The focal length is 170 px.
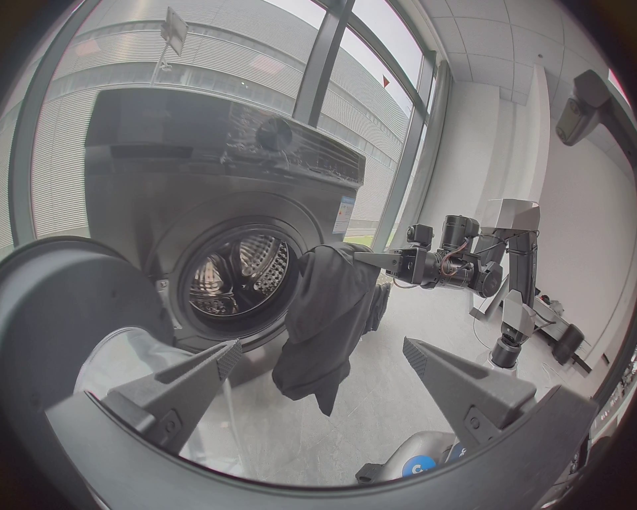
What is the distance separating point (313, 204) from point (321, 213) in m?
0.043

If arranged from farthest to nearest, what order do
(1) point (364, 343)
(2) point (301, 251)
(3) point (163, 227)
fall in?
(1) point (364, 343)
(2) point (301, 251)
(3) point (163, 227)

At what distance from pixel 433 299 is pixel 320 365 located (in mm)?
1715

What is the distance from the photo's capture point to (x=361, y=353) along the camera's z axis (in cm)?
82.1

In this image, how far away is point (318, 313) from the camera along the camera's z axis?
0.817 ft

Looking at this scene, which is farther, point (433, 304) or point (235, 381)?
point (433, 304)

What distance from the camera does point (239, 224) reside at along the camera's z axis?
0.306m

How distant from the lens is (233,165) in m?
0.239

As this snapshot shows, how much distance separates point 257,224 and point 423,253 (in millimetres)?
297

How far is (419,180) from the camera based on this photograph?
71.03 inches

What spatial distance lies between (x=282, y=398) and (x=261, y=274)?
0.521 metres

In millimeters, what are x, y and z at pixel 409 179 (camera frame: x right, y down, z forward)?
(1100, -906, 1824)

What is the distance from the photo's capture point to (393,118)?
1.354 m

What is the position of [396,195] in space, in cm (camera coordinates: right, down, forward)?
(93.6, -70.8, 188.6)

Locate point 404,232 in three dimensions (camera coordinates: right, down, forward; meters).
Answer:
(1.117, -0.289, 2.095)

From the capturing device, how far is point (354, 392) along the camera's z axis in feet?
2.005

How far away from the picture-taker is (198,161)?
202 mm

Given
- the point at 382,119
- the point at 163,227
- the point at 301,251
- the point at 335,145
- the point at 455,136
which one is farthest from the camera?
the point at 455,136

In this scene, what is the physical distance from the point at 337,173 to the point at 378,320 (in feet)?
2.576

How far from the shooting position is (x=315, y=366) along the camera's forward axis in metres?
0.285

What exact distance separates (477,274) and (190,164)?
498mm

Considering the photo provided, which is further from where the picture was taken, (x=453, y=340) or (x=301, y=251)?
(x=453, y=340)

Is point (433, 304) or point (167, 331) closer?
point (167, 331)
